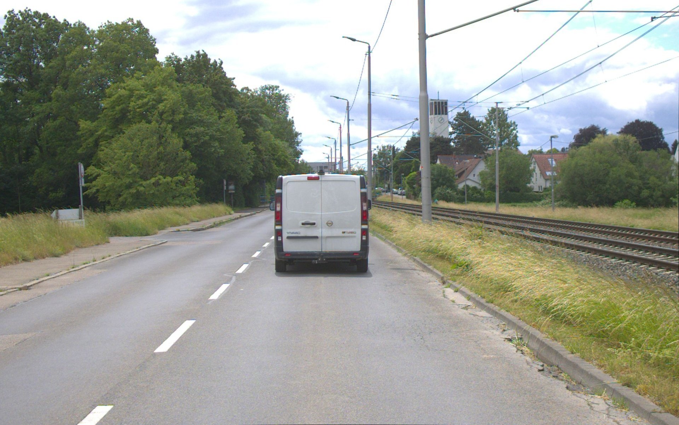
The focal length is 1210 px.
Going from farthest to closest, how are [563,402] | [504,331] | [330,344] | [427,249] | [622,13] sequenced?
[622,13] → [427,249] → [504,331] → [330,344] → [563,402]

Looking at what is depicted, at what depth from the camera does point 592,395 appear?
31.6ft

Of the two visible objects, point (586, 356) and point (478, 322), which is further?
point (478, 322)

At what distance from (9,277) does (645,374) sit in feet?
54.8

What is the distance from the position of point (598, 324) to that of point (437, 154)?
1803 cm

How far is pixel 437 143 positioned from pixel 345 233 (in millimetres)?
7554

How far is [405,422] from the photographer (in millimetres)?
8469

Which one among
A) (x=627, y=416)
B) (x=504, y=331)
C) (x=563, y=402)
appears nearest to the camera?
(x=627, y=416)

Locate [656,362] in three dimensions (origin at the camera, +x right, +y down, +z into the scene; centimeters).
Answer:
(226, 108, 857)

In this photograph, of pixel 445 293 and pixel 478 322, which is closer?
pixel 478 322

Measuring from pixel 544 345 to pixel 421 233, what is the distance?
17624 mm

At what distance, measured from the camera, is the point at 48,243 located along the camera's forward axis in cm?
3203

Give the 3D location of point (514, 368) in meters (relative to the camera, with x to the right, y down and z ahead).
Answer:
(1.62, 1.45, 11.04)

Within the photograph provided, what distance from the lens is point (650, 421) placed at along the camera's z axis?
27.0ft

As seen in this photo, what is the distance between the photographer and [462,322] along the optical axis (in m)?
14.9

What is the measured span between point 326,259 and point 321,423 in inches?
559

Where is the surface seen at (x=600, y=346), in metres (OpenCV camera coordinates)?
(2.48, 1.29, 11.41)

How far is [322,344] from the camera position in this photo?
12.6 metres

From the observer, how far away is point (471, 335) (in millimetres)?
13597

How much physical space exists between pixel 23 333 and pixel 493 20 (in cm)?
1801

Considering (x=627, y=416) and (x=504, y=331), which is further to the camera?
(x=504, y=331)

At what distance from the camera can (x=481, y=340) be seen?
1314cm

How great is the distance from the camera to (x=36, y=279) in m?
23.5
